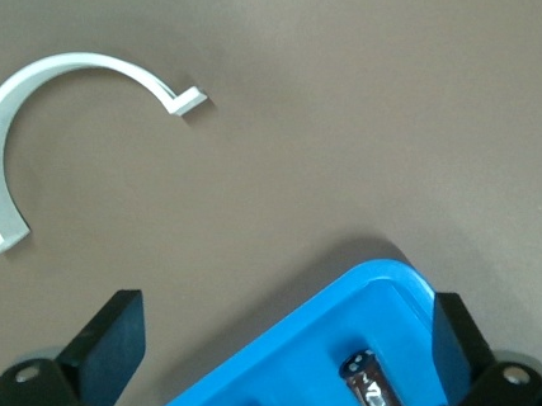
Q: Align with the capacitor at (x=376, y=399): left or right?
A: right
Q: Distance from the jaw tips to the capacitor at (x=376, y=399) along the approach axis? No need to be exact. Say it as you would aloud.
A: one hundred seventy-three millimetres
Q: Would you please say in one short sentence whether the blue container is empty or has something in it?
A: The blue container has something in it.
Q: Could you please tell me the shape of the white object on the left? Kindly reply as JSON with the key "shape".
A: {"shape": "curved arc"}
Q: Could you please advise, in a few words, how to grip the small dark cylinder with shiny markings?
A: Gently, around its sides
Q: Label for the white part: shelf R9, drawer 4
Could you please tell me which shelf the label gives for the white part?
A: Shelf R9
